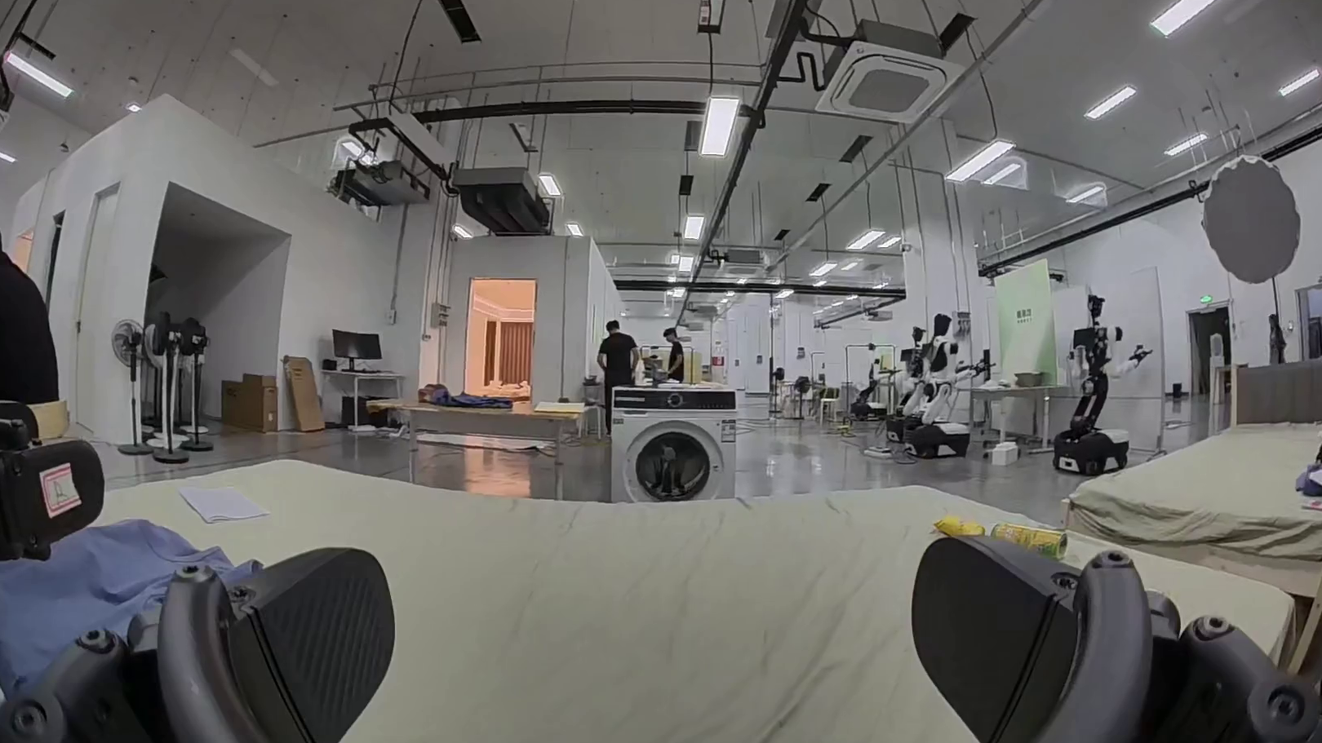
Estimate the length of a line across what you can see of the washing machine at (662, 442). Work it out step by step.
Physical span ~ 58.3 cm
Edge pixels: (611, 442), (734, 442)
Apparent span = 734 - 611 = 123 px
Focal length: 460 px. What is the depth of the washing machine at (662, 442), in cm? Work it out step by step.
Distance = focal length * physical span / apparent span = 460 * 58.3 / 123 = 218.0 cm
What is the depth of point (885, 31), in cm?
296.8
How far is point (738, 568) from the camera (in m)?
0.719
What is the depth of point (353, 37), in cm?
481.9
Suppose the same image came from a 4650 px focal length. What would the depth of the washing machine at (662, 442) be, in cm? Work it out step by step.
Distance = focal length * physical span / apparent span = 4650 * 58.3 / 123 = 2204.0 cm
